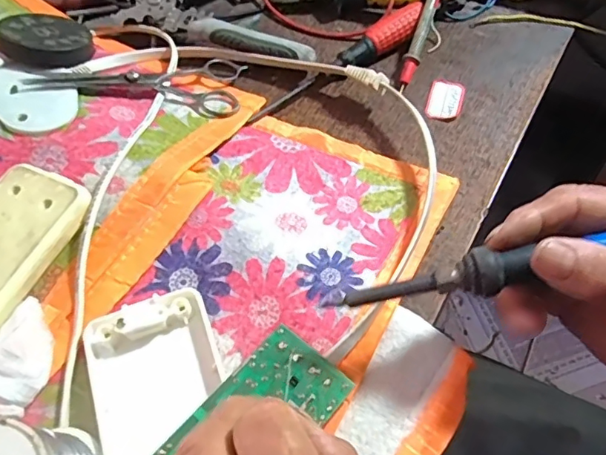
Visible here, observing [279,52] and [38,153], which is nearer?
[38,153]

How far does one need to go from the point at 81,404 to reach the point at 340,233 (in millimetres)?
159

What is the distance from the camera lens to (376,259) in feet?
0.98

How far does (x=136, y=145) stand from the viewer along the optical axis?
0.34m

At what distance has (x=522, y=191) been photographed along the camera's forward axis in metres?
1.11

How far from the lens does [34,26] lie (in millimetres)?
373

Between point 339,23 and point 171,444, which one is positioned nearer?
point 171,444

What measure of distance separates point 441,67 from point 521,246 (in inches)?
8.02

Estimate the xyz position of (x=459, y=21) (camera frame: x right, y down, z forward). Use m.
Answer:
(0.129, -0.169, 0.419)

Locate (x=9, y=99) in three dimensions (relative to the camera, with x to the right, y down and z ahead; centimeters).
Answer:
(-18.5, -8.2, 34.4)

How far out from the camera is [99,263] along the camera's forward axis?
11.83 inches

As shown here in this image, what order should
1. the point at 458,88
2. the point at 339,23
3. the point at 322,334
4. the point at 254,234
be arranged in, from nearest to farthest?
the point at 322,334
the point at 254,234
the point at 458,88
the point at 339,23

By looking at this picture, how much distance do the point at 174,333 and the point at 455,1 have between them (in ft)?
1.12

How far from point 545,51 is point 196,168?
281 mm

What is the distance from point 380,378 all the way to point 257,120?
0.20m

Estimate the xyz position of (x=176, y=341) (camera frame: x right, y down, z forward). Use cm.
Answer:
(-6.5, 5.9, 28.4)

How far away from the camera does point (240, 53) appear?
399mm

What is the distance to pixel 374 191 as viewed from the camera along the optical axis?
332 mm

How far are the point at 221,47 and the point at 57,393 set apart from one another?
0.26 m

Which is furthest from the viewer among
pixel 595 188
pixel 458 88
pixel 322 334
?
pixel 458 88

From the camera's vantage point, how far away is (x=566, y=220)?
9.35 inches

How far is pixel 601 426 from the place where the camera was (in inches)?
18.89

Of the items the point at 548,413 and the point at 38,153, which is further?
the point at 548,413
